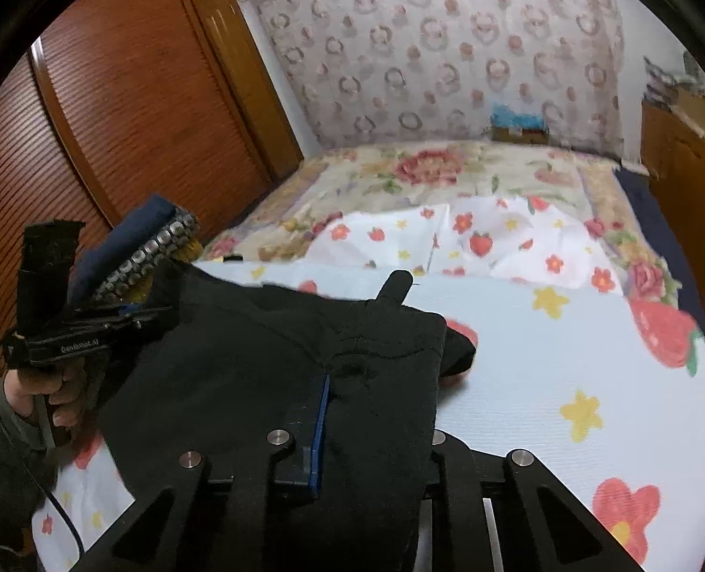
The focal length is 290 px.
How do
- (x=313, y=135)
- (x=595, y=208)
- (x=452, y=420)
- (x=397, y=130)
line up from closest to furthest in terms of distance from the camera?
1. (x=452, y=420)
2. (x=595, y=208)
3. (x=397, y=130)
4. (x=313, y=135)

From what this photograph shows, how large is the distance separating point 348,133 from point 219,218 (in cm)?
121.0

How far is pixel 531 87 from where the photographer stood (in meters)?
1.093

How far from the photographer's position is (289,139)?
6.458 ft

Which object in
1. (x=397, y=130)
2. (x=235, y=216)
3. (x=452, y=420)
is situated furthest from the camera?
(x=397, y=130)

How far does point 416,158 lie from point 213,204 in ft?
2.678

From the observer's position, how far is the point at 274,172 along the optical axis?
4.222ft

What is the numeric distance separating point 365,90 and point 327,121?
0.386 m

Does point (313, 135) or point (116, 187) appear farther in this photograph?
point (313, 135)

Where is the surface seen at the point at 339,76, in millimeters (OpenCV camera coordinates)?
(-89, -1350, 1541)

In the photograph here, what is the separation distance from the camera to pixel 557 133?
3.898 ft

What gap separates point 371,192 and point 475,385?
33.39 inches

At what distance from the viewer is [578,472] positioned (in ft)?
0.361

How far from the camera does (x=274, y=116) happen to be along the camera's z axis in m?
1.798

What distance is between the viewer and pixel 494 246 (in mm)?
514

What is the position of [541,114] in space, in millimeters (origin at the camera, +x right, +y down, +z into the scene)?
(1029, -976, 1173)

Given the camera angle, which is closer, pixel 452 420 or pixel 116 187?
pixel 452 420

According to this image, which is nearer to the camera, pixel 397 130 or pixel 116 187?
pixel 116 187

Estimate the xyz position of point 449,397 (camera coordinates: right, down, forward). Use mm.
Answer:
(64, 73, 177)

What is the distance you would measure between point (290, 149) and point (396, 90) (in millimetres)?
898

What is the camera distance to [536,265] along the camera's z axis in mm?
452

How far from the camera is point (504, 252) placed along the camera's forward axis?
494 mm

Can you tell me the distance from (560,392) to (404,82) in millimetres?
1819
